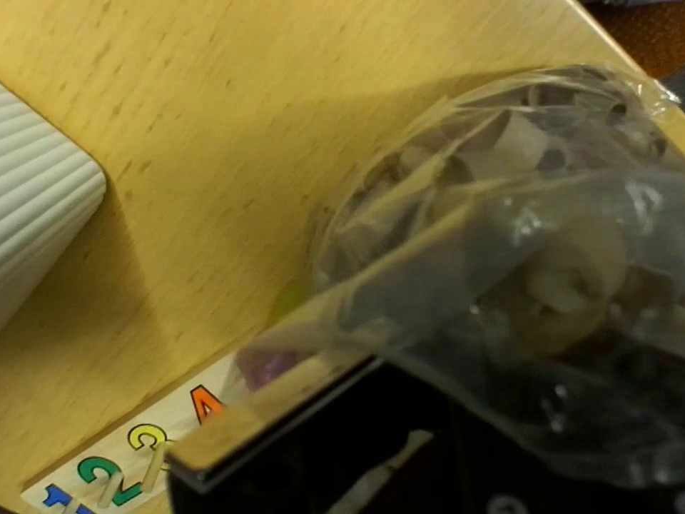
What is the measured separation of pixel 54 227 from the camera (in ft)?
0.726

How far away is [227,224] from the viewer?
27.4 cm

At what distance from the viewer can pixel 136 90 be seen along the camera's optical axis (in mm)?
249

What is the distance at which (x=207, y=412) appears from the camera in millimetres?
319

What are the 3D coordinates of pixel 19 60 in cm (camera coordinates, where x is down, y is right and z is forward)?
(-8.8, -14.4, 24.8)

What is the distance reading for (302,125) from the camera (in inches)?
9.78

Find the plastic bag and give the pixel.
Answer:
(422, 293)

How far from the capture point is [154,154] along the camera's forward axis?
262 mm

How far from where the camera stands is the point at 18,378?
0.328 m

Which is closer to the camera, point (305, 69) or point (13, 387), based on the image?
point (305, 69)

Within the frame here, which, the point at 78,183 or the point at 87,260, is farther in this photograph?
the point at 87,260

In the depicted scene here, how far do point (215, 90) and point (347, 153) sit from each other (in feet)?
0.217

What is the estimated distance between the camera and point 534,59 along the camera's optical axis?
0.227m

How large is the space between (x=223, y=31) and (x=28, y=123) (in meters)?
0.096

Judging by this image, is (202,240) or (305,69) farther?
(202,240)

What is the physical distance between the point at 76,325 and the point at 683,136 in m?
0.333

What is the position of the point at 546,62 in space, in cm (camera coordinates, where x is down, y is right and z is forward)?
(-8.7, 9.1, 22.8)

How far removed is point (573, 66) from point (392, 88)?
78 millimetres
